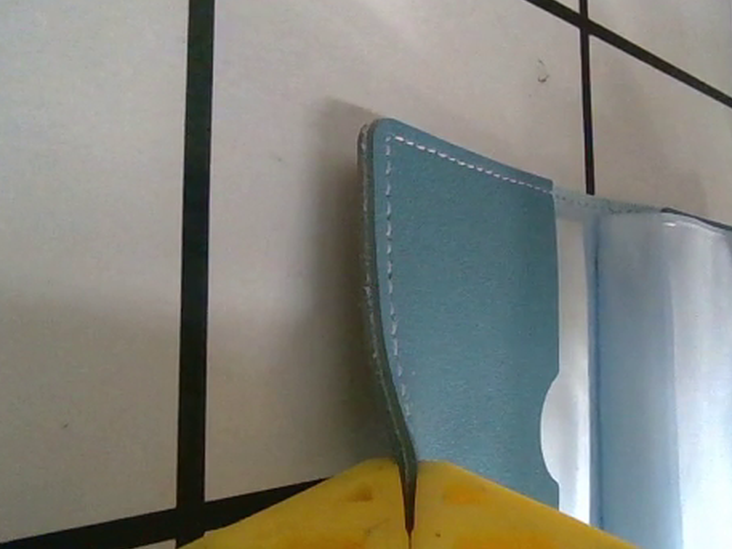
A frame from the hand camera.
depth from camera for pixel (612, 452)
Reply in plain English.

Seen from the camera, pixel (612, 452) lies at a depth of 5.4 inches.

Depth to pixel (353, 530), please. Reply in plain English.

Along the camera's viewing axis, pixel (353, 530) is 2.8 inches out.

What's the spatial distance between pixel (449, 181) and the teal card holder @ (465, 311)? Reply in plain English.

Pixel (449, 181) and the teal card holder @ (465, 311) are 0.9 inches apart.

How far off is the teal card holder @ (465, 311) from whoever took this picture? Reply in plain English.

The distance between the lens and the teal card holder @ (465, 311) is 4.2 inches.

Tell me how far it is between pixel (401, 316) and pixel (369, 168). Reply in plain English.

Pixel (369, 168) lies at a distance from pixel (401, 316) of about 0.9 inches.

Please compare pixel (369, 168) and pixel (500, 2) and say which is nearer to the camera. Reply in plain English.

Of pixel (369, 168) and pixel (500, 2), the camera is closer to pixel (369, 168).

